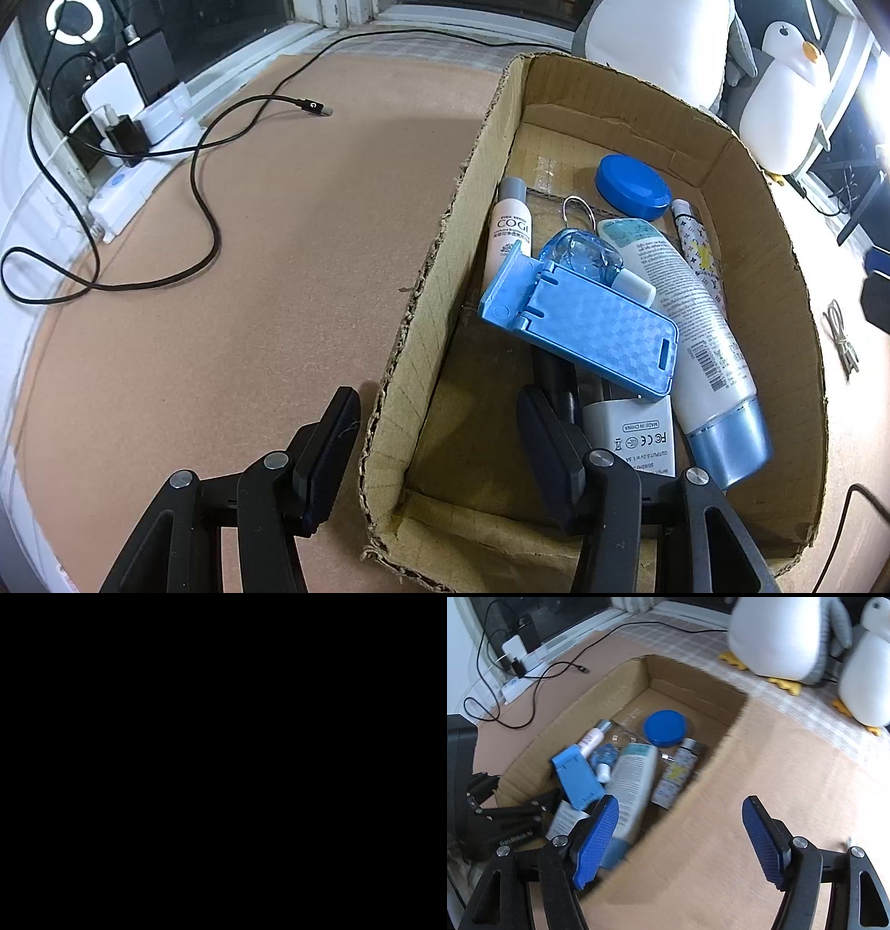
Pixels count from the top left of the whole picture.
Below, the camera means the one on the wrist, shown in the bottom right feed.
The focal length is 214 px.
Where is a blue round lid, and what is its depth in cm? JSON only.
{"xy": [666, 726], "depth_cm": 24.5}
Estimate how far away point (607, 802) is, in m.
0.10
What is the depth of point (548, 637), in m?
0.43
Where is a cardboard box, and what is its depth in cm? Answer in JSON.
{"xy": [623, 682], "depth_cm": 27.2}
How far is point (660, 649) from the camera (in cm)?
39.2
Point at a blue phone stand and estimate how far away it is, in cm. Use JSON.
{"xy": [578, 775], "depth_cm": 20.5}
